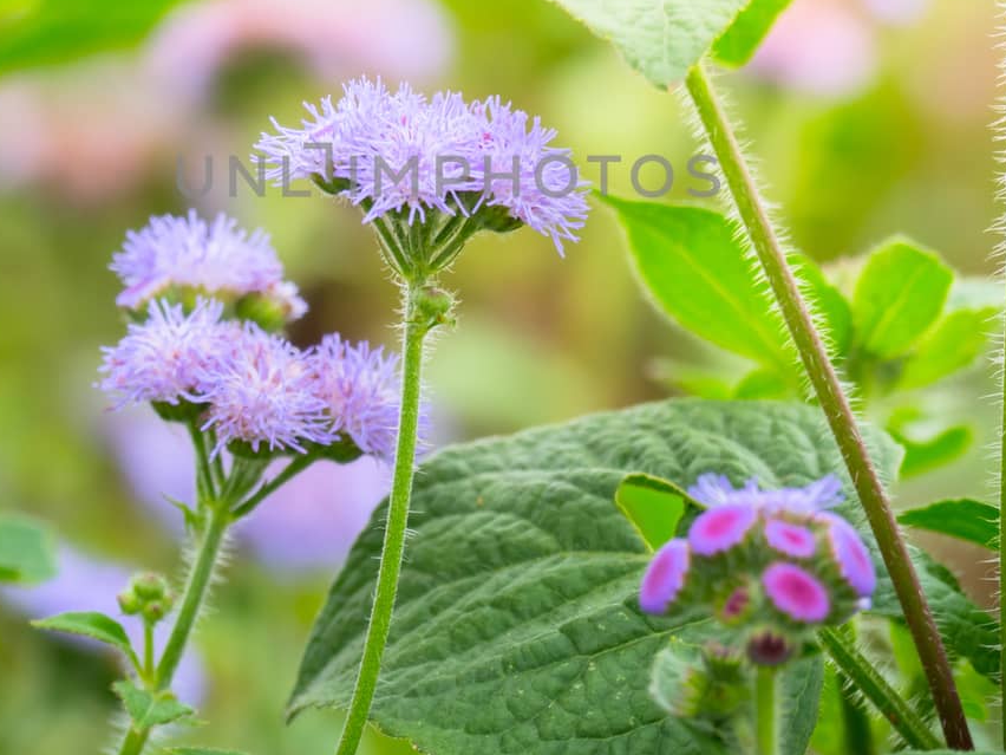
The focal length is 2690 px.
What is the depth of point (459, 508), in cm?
21.5
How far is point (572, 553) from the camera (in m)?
0.209
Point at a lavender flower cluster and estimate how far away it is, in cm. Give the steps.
Pixel: (239, 346)
Edge pixels: (115, 260), (390, 453)
Size in pixels = sqrt((390 - 115)**2 + (453 - 260)**2) = 336 px
Real size ~ 2.6 cm
Depth = focal length * real size / size in pixels = 2690 * 2.6 / 336 = 20.8 cm
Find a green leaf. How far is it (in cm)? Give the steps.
Pixel: (559, 611)
Edge pixels: (422, 747), (768, 402)
Size in pixels = sqrt((768 - 422)**2 + (747 - 402)**2) = 489 px
Real size ~ 3.7 cm
Depth = focal length * real size / size in pixels = 2690 * 3.7 / 489 = 20.4 cm
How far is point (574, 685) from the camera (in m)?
0.199
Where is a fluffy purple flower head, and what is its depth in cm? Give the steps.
Pixel: (433, 157)
Edge pixels: (270, 131), (581, 188)
Size in pixels = sqrt((581 - 270)**2 + (188 - 131)**2) = 316 px
Real size ~ 2.3 cm
Depth = focal length * real size / size in pixels = 2690 * 2.3 / 316 = 19.6 cm
